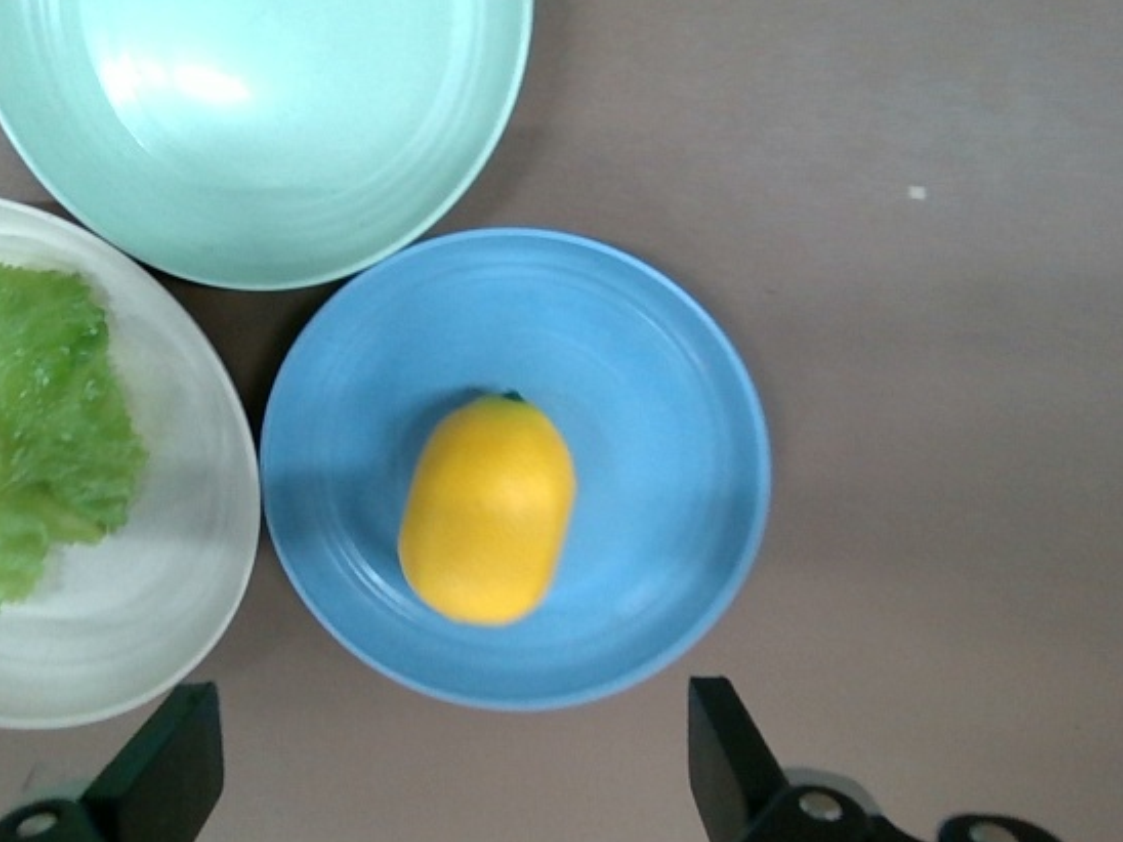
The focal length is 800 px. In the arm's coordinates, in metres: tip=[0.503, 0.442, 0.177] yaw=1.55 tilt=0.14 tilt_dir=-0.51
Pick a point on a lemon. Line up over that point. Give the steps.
Lemon: pixel (490, 498)
Where the gripper would land: (494, 500)
Offset right in the picture ≈ -0.002 m
Offset up in the picture ≈ 0.000 m
Picture right, in the arm's axes = (cos(yaw), sin(yaw)) = (cos(1.55), sin(1.55)) = (0.021, 1.000)
Picture up, in the arm's axes = (-sin(yaw), cos(yaw)) = (-1.000, 0.021)
Move = offset right · picture right + offset up · picture up = -0.002 · (0.021, 1.000) + 0.000 · (-1.000, 0.021) = (0.000, -0.002) m
Target = tip + move = (0.503, 0.442) + (0.000, -0.002) = (0.503, 0.440) m
Distance to move = √(0.000² + (-0.002)²) = 0.002 m
Lined up already (within 0.02 m)? 0.002 < 0.02, so yes
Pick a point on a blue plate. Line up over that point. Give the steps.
Blue plate: pixel (546, 314)
Where the gripper would land: (494, 500)
Offset right in the picture ≈ 0.017 m
Offset up in the picture ≈ 0.057 m
Picture right, in the arm's axes = (cos(yaw), sin(yaw)) = (cos(1.55), sin(1.55)) = (0.021, 1.000)
Picture up, in the arm's axes = (-sin(yaw), cos(yaw)) = (-1.000, 0.021)
Move = offset right · picture right + offset up · picture up = 0.017 · (0.021, 1.000) + 0.057 · (-1.000, 0.021) = (-0.057, 0.018) m
Target = tip + move = (0.503, 0.442) + (-0.057, 0.018) = (0.446, 0.460) m
Distance to move = √((-0.057)² + 0.018²) = 0.060 m
Lined up already (within 0.02 m)? 0.060 ≥ 0.02, so no
